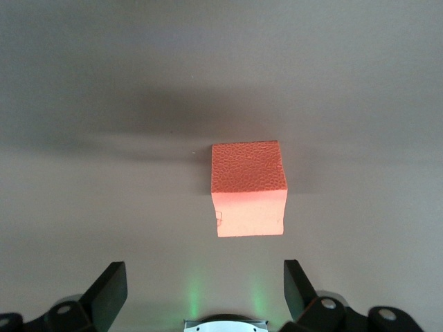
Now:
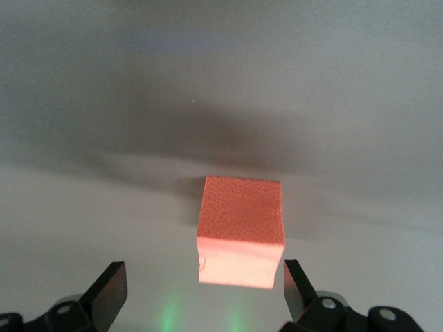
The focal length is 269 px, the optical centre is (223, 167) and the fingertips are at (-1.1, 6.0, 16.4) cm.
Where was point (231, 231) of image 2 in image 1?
[241, 185]
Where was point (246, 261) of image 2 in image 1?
[256, 210]
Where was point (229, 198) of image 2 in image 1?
[235, 160]
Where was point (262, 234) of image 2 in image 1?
[267, 183]
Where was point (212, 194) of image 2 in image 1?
[219, 158]
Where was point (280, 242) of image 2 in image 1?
[283, 188]
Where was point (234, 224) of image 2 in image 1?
[242, 179]
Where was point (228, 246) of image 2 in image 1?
[240, 197]
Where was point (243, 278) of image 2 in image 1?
[256, 227]
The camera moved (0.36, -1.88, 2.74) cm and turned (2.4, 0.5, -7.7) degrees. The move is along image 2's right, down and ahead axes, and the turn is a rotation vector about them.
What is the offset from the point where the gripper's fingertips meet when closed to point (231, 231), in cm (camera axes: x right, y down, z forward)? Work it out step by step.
Same point in image 1: (241, 185)
Lens distortion: small
With the camera's turn undone = (241, 185) rotated by (-2.4, -0.5, 7.7) degrees = (235, 198)
Shift in y = 198 − 231 = -33 px
Pixels from centre = 198 − 167 = 31 px
Depth = (focal length × move down − pixels from centre × move ahead) ÷ shift = (269 × (-1.88) − 31 × 2.74) ÷ (-33) = (-505.72 − 84.94) ÷ (-33) = -590.66 ÷ (-33) = 17.9 cm
Right of the camera = (x − centre x) × depth ÷ focal length = (231 − 223) × 17.9 ÷ 269 = 0.5 cm
Down from the camera = (y − centre y) × depth ÷ focal length = (231 − 167) × 17.9 ÷ 269 = 4.3 cm
From the fingertips = (right, down, depth) − fingertips = (0.5, 4.3, 17.9) − (-1.1, 6.0, 16.4) = (1.6, -1.7, 1.5) cm
If I closed now, would that point be between the fingertips? no
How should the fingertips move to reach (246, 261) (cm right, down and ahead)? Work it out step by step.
Same point in image 1: (256, 210)
Lens distortion: small
With the camera's turn undone = (256, 210) rotated by (-2.4, -0.5, 7.7) degrees = (247, 225)
Shift in y = 225 − 261 = -36 px
Pixels from centre = 225 − 167 = 58 px
Depth = (focal length × move down − pixels from centre × move ahead) ÷ shift = (269 × (-1.88) − 58 × 2.74) ÷ (-36) = (-505.72 − 158.92) ÷ (-36) = -664.64 ÷ (-36) = 18.5 cm
Right of the camera = (x − centre x) × depth ÷ focal length = (246 − 223) × 18.5 ÷ 269 = 1.6 cm
Down from the camera = (y − centre y) × depth ÷ focal length = (261 − 167) × 18.5 ÷ 269 = 6.5 cm
From the fingertips = (right, down, depth) − fingertips = (1.6, 6.5, 18.5) − (-1.1, 6.0, 16.4) = (2.7, 0.5, 2.1) cm
If I closed now, would that point be between the fingertips? no
